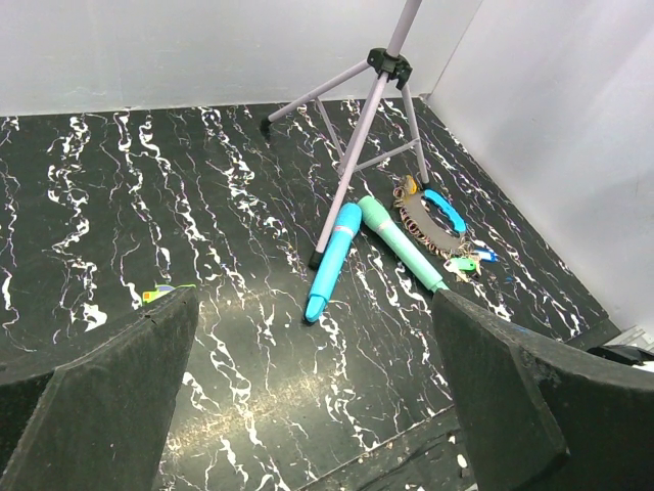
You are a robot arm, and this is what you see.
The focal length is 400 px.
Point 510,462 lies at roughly 9.0 cm from the camera.
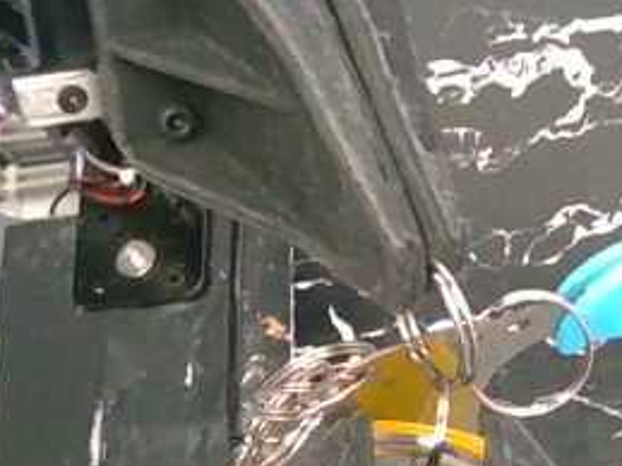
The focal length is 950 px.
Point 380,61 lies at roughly 14.4 cm from the camera.
